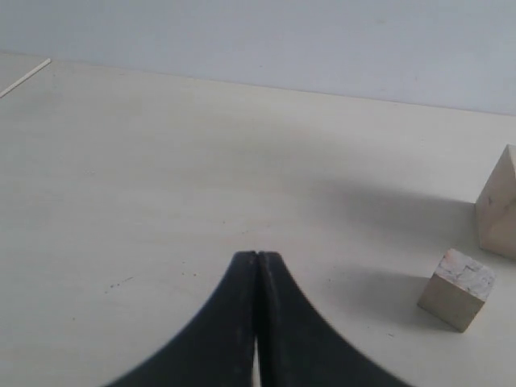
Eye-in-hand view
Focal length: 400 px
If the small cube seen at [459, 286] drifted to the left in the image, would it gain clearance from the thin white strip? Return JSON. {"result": "no"}
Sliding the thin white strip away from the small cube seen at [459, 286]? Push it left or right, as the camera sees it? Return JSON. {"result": "left"}
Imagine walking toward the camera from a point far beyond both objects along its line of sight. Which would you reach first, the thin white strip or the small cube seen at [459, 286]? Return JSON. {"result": "the thin white strip"}
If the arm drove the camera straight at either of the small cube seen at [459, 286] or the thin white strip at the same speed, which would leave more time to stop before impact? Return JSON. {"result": "the thin white strip"}
